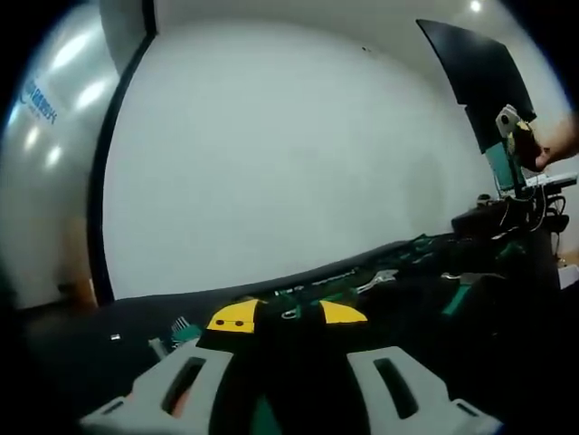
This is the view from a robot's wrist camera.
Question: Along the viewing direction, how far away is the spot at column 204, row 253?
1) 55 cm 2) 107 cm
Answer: 1

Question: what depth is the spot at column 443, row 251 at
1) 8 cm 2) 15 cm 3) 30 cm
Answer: 3

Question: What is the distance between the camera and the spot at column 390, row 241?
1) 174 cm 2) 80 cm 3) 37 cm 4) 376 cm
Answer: 2

